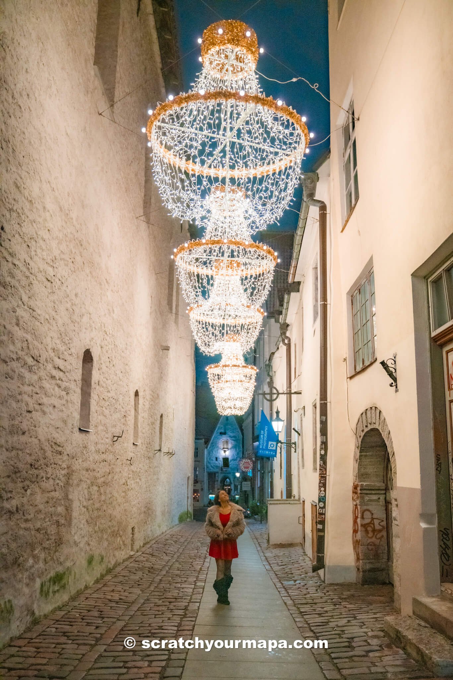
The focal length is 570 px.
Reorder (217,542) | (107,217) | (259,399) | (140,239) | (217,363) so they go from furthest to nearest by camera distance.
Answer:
(259,399) > (217,363) > (140,239) > (107,217) > (217,542)

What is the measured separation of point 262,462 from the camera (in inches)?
1438

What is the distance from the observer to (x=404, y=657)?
203 inches

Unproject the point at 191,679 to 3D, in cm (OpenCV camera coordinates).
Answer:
(-29, 278, 468)

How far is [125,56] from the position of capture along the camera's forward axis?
11328 millimetres

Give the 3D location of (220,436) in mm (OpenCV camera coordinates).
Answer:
(-698, 10356, 61688)

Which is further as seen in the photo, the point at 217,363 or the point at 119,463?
the point at 217,363

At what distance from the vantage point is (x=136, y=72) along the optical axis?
12836 millimetres

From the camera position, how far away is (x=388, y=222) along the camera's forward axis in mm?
7270

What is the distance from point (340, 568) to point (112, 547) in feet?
13.7

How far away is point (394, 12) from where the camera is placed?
698 cm

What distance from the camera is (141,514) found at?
554 inches

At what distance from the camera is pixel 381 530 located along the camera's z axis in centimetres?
908

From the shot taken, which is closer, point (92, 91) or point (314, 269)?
point (92, 91)

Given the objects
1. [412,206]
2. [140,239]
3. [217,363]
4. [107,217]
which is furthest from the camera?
[217,363]

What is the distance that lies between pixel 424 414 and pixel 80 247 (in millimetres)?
5334

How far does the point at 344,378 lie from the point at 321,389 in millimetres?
542

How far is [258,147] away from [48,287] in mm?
3680

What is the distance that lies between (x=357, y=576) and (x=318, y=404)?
12.3 ft

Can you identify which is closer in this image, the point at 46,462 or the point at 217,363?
the point at 46,462

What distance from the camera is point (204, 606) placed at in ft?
24.6

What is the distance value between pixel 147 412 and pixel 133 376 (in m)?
2.44

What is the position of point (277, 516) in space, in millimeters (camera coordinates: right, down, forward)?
(1356, 4673, 15133)
